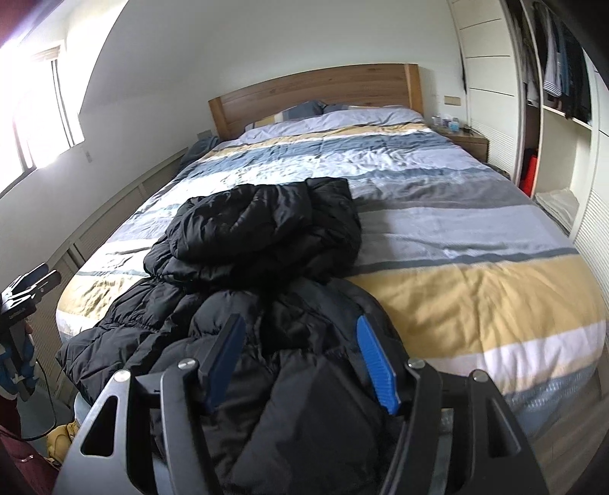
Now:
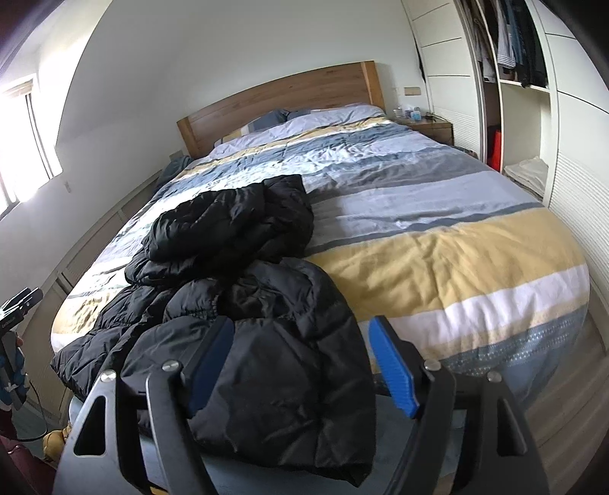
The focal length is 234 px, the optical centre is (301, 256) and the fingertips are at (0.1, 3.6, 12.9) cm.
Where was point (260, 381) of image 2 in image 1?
[321, 437]
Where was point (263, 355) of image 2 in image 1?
[321, 403]
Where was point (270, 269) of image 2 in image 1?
[320, 293]
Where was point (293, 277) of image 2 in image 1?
[349, 309]
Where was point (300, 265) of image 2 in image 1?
[353, 292]
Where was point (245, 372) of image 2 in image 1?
[305, 425]
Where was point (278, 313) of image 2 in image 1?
[327, 345]
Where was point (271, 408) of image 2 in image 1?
[334, 466]
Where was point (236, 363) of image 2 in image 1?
[294, 414]
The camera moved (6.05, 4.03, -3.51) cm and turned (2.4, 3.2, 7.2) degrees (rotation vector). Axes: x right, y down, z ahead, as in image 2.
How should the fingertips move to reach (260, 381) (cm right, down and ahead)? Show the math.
Match in image 1: (321, 437)
Lens distortion: too large to triangulate
Estimated depth ≈ 17.2 cm
Right of the camera ≈ -3.4 cm
Down from the camera ≈ 10.3 cm
From the fingertips = (right, down, depth) - fingertips = (-3.4, 10.3, 17.2) - (0.1, 3.6, 12.9) = (-3.5, 6.7, 4.3) cm
Between the fingers? no
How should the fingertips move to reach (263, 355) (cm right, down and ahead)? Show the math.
Match in image 1: (321, 403)
Lens distortion: too large to triangulate
Estimated depth ≈ 20.1 cm
Right of the camera ≈ -3.4 cm
Down from the camera ≈ 9.1 cm
From the fingertips = (right, down, depth) - fingertips = (-3.4, 9.1, 20.1) - (0.1, 3.6, 12.9) = (-3.5, 5.5, 7.2) cm
Between the fingers? no
